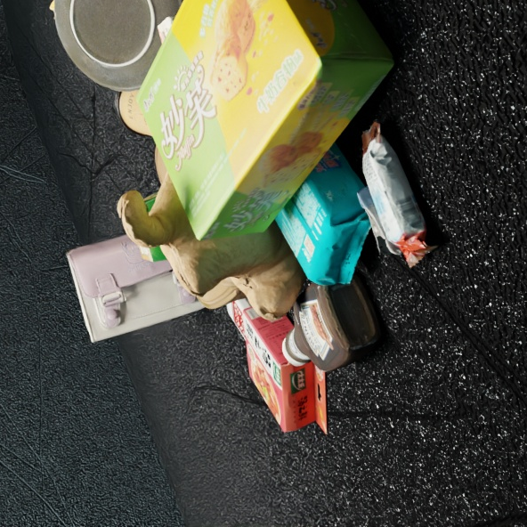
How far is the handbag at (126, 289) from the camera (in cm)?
125.8
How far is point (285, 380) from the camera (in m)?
0.919
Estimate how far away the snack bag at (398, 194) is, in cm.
58.2
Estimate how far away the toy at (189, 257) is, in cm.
73.8
